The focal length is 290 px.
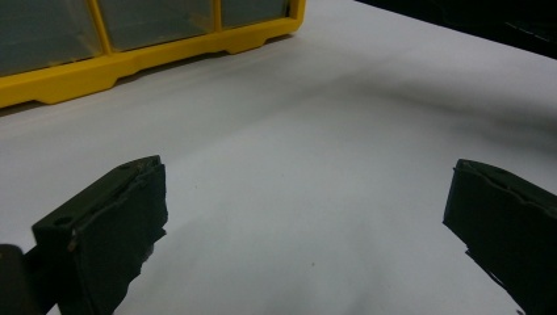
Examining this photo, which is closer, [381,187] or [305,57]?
[381,187]

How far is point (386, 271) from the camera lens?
0.506ft

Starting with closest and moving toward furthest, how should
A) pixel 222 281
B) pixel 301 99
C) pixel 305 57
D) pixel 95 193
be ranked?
1. pixel 95 193
2. pixel 222 281
3. pixel 301 99
4. pixel 305 57

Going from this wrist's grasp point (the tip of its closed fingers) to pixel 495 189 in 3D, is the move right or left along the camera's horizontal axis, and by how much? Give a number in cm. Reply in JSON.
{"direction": "right", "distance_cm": 4.4}

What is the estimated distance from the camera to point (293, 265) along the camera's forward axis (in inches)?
5.96

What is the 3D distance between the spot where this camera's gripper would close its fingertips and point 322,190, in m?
0.083

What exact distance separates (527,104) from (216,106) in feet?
1.118

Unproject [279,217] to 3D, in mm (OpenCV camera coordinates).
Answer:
(0, 36, 174)

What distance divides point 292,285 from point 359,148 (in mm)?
126

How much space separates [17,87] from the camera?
0.217 metres

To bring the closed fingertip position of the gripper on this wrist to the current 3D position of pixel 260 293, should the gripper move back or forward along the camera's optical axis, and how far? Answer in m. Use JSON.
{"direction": "forward", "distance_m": 0.026}

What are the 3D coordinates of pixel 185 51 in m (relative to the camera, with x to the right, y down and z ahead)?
(-0.099, -0.113, 0.304)

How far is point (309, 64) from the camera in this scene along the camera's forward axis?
0.343 m

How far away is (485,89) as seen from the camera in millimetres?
334

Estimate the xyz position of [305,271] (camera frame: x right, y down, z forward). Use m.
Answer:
(0.014, 0.060, 0.150)

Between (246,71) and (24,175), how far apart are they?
0.700 feet

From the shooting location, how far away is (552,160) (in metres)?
0.243

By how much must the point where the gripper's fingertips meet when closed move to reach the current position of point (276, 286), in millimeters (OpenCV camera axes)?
(-11, 57, 29)

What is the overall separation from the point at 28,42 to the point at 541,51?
66.5 cm

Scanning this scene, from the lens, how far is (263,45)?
0.377 metres

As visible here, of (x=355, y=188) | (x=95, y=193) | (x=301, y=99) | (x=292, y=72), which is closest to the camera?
(x=95, y=193)

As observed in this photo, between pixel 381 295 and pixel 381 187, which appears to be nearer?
pixel 381 295

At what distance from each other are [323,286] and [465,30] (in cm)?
56.9

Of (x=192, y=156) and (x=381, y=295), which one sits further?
(x=192, y=156)

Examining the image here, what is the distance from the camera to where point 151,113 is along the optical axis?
0.242 meters

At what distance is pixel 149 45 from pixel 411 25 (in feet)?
1.459

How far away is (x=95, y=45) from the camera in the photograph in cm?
25.0
